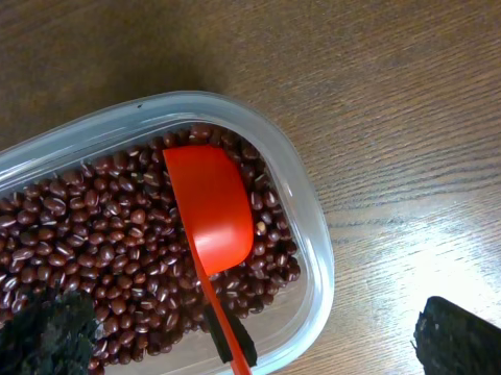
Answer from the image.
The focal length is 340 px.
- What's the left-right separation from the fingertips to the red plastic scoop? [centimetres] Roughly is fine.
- Left 2 cm.
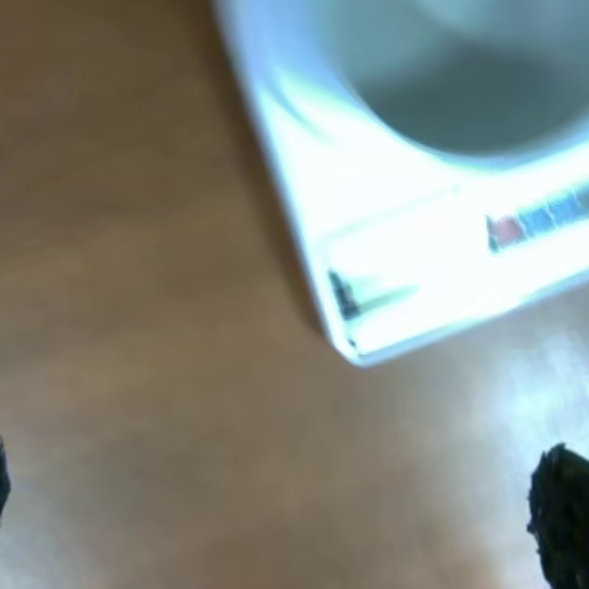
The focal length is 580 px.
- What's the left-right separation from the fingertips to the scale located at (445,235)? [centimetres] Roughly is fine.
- Right 7 cm.
